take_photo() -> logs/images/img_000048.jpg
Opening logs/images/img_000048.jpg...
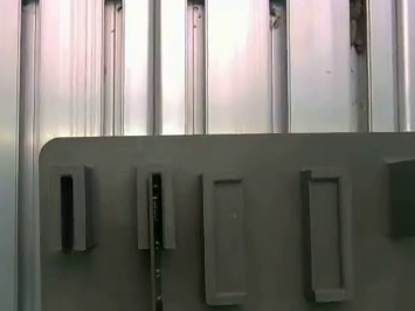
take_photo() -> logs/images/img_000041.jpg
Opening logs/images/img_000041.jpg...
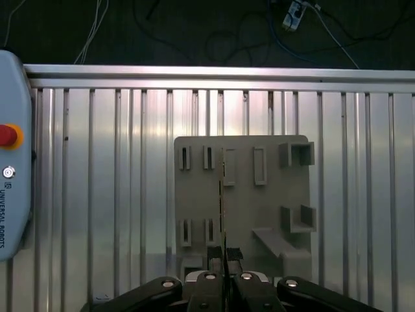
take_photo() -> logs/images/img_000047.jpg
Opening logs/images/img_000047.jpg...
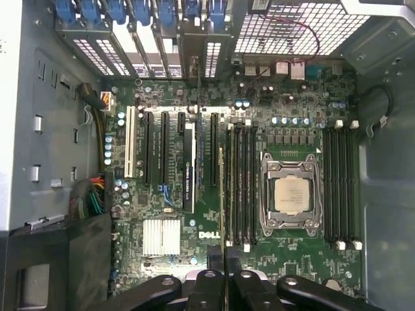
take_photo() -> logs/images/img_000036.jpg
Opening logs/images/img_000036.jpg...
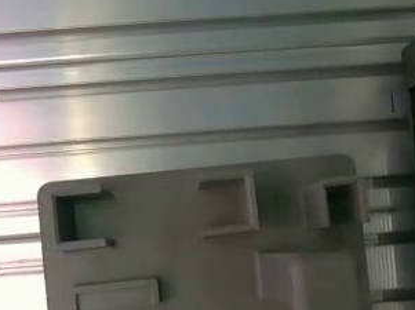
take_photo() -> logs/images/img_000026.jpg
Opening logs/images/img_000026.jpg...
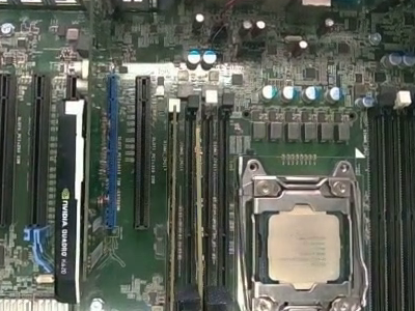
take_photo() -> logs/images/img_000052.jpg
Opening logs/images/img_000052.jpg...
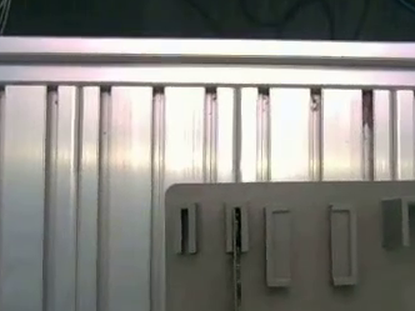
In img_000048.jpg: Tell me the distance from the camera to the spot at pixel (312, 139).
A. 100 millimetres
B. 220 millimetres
B.
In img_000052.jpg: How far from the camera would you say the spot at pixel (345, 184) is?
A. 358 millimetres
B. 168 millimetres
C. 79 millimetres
A.
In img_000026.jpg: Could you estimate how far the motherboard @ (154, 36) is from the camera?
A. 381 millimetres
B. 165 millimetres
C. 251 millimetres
C.
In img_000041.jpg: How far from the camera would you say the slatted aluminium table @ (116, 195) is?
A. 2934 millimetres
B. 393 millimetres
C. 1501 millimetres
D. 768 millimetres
B.
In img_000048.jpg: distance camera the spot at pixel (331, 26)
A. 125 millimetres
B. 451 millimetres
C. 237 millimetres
C.
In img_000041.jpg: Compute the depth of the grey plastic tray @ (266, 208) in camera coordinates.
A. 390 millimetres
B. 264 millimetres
A.
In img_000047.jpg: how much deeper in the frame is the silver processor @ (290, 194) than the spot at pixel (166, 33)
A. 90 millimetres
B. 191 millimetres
A.
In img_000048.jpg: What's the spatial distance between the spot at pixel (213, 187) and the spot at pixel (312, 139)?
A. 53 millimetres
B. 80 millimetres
A.
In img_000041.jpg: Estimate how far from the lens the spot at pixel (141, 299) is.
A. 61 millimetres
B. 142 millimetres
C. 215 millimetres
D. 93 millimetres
D.
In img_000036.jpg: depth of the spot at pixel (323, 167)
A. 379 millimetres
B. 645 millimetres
A.
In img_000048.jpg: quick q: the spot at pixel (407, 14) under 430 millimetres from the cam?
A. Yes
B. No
A.
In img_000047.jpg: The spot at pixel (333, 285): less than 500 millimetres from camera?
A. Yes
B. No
A.
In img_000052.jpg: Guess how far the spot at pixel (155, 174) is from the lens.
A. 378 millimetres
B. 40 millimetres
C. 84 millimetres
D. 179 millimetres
A.
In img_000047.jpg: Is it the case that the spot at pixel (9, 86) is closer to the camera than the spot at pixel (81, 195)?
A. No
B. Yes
B.
